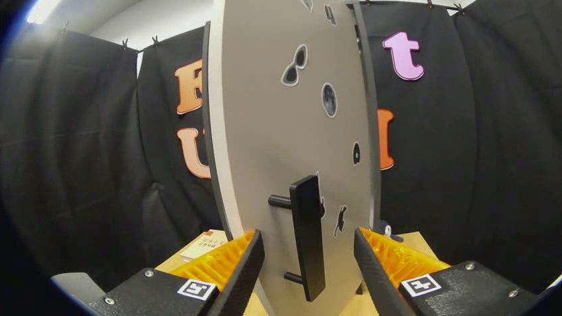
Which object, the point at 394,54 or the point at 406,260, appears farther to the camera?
the point at 394,54

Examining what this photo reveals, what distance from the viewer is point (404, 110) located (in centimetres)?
80.6

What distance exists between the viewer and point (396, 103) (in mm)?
811

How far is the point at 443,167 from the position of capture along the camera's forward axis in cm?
79.2

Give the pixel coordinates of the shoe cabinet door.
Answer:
[276,113]

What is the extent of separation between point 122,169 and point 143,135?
0.846 ft

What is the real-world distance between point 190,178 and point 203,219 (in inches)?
9.92

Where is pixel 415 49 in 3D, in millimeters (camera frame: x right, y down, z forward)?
(598, -559, 740)

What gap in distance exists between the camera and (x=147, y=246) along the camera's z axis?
37.44 inches

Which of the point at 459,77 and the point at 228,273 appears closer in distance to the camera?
the point at 228,273

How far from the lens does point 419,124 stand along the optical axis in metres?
0.797

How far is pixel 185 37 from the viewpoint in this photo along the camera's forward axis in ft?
3.231

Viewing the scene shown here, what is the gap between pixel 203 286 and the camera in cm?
7.6

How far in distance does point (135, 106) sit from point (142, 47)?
0.527m

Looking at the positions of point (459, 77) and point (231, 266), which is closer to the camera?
point (231, 266)

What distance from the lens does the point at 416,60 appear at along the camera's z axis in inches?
29.53

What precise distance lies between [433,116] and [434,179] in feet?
1.078

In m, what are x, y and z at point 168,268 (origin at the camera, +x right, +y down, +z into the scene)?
(-0.465, 0.510, 0.690)
